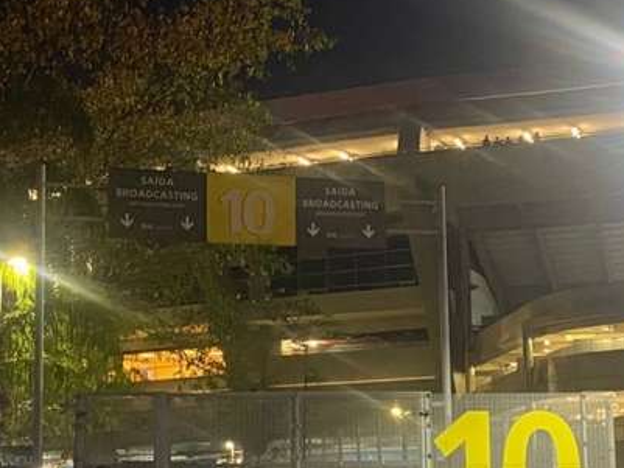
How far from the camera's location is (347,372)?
5872 cm

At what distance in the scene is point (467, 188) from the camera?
1823 inches

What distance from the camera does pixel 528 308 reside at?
162ft

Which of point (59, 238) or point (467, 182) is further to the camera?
point (467, 182)

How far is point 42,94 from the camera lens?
1822 cm

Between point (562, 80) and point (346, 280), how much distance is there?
1378 centimetres

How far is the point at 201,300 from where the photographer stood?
25.3m

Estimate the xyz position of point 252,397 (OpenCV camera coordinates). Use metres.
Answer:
(-0.89, 2.47, 18.04)

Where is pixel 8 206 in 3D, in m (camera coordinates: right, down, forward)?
(-4.70, -0.42, 18.90)

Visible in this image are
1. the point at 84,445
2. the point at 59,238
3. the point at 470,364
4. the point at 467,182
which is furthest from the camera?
the point at 470,364

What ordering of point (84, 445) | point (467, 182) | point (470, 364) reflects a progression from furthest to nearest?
point (470, 364) → point (467, 182) → point (84, 445)

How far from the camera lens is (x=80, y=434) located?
56.0 feet

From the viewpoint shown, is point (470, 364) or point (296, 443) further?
point (470, 364)

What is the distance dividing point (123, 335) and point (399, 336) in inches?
1515

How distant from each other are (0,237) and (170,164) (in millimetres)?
5790

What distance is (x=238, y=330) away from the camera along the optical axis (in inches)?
1006

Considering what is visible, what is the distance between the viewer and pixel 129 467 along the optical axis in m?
17.2

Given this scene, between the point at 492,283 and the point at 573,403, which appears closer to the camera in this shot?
the point at 573,403

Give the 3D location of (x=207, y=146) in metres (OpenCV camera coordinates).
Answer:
(-2.04, -1.70, 23.80)

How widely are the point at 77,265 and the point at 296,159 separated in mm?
34409

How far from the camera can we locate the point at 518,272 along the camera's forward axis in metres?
55.4

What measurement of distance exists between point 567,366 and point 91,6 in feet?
102

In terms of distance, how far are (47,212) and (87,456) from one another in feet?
19.4
